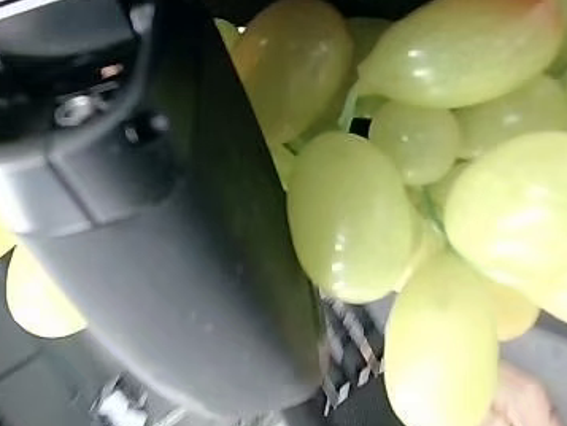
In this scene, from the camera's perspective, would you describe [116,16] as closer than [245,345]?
Yes

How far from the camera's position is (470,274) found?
0.10 metres

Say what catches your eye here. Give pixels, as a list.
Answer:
- grapes (486, 189)

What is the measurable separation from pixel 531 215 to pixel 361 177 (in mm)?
30

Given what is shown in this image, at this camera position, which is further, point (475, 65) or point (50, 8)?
point (475, 65)

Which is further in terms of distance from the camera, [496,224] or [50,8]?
[496,224]

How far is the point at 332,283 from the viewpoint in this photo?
91mm

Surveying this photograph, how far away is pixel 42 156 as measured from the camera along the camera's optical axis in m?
0.06

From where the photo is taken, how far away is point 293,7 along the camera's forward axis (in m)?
0.09

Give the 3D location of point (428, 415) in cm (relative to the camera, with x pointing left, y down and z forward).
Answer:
(-2.9, 4.0, 9.9)

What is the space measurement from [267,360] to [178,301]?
27mm

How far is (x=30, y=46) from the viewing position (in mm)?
58

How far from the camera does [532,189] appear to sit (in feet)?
0.27

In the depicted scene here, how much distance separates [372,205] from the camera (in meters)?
0.09

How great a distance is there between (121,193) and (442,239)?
7.3cm

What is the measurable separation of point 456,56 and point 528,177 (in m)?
0.03

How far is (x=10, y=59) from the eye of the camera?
0.06 metres

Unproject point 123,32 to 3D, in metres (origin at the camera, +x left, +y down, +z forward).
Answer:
(0.019, -0.022, 0.056)
